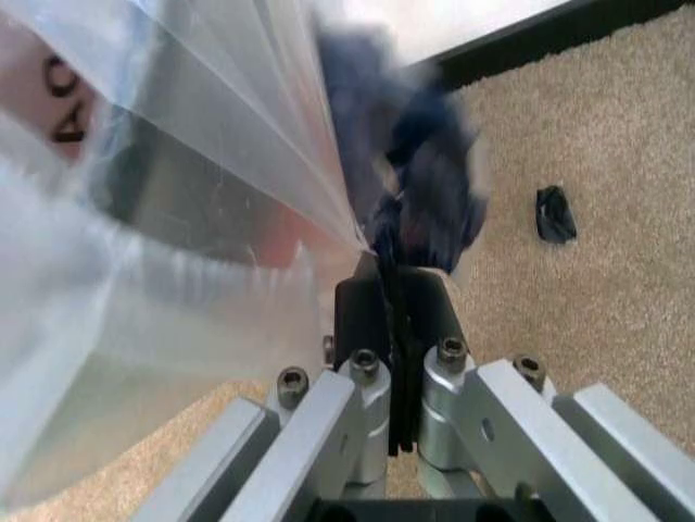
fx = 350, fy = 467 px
I need the depth offset of the surface at column 136, row 464 relative to the surface at column 642, row 342, please.
231 millimeters
What's the depth of the surface at column 561, row 370 in this frame?
338 millimeters
From this vantage point, how far off is the surface at column 632, row 291?
331 millimeters
What's the distance from my viewpoint to the surface at column 603, row 50?
419 millimeters
Calculate the distance from the surface at column 632, row 291 to the surface at column 561, row 370.
86 millimeters
I'd like the distance from the camera to the surface at column 530, row 306.
372 millimeters
Let me know the depth of the surface at column 480, row 300.
400 millimeters
